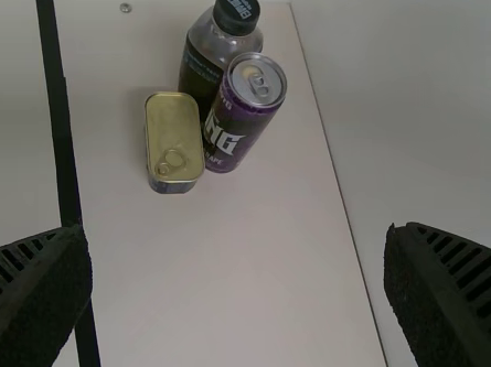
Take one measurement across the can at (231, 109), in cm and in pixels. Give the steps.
Actual span: about 5.2 cm
Edge pixels: (215, 98), (263, 130)
Apparent span = sqrt((263 - 215)^2 + (130 - 98)^2) = 58 px
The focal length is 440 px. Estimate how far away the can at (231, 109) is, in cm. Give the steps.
Distance = focal length * actual span / apparent span = 440 * 5.2 / 58 = 39.4 cm
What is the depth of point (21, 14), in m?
0.478
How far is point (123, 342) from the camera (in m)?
0.415
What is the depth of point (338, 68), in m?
0.527
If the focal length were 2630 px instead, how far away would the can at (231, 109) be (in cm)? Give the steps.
Distance = focal length * actual span / apparent span = 2630 * 5.2 / 58 = 235.8 cm
